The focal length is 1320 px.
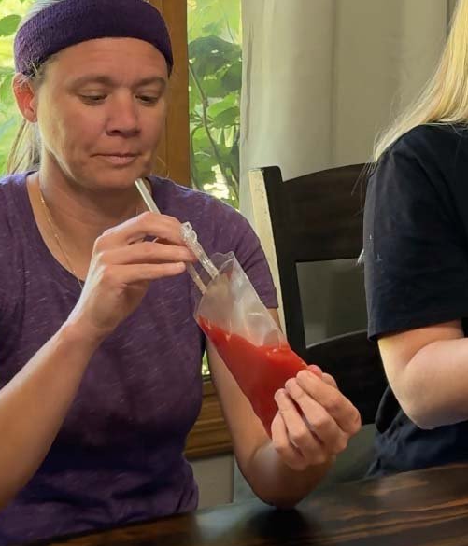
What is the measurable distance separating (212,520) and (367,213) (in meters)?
0.61

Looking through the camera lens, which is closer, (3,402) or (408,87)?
(3,402)

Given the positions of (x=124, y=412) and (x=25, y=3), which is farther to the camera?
(x=25, y=3)

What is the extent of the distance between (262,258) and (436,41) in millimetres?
836

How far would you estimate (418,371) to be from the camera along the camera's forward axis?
1503mm

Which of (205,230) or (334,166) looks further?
(334,166)

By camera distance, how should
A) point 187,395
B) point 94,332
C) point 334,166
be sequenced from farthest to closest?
point 334,166, point 187,395, point 94,332

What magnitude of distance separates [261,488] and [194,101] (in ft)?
3.70

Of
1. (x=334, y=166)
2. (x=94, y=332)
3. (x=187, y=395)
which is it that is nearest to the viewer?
(x=94, y=332)

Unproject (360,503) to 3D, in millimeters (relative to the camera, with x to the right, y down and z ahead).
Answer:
(117, 214, 1212)

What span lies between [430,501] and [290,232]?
71cm

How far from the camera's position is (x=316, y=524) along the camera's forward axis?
1.17m

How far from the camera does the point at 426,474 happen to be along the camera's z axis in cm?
128

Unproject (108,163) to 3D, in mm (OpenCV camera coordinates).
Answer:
(-128, -112, 1375)

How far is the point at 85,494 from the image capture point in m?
1.40

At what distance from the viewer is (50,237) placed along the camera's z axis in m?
1.44

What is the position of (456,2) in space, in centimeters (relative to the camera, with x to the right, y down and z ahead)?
(38, -46, 227)

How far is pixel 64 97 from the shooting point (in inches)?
54.4

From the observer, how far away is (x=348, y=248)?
1.92m

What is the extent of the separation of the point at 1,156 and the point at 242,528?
1.26 metres

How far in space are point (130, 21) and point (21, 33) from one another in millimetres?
128

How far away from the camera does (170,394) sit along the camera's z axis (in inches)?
56.7

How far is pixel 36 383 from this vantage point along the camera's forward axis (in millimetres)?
1234
